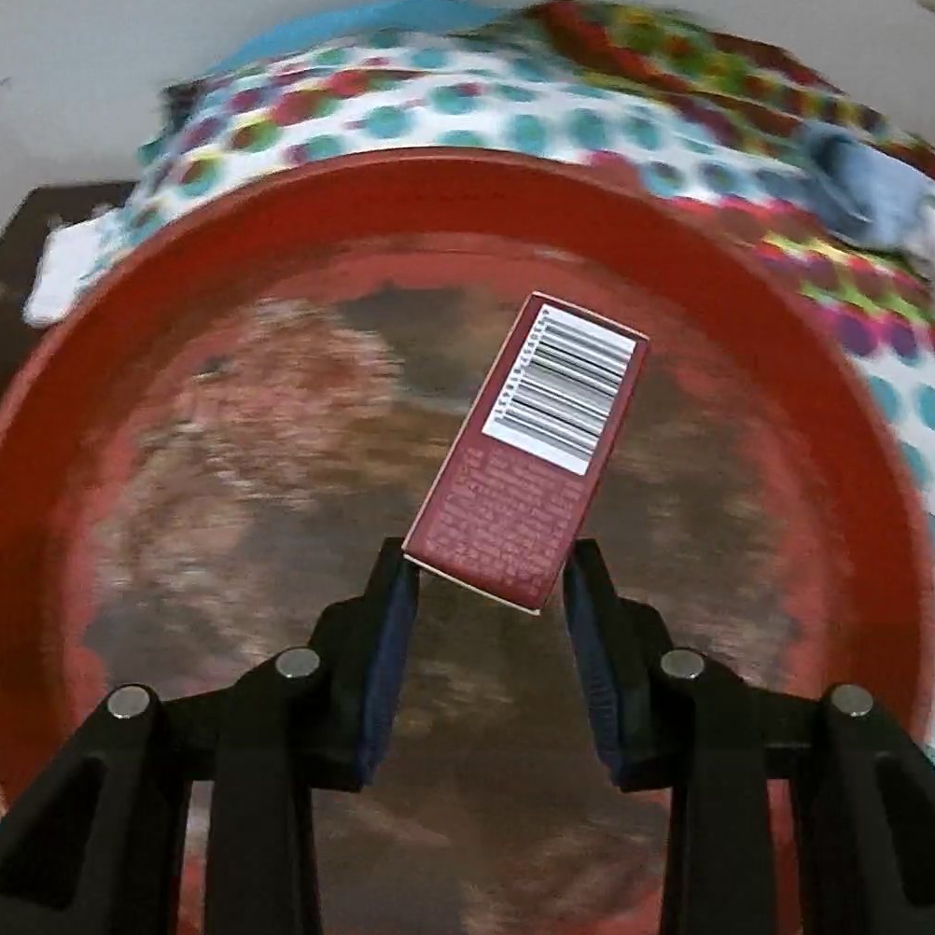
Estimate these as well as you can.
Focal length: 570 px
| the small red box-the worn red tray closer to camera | The small red box |
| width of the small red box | 2.8 cm |
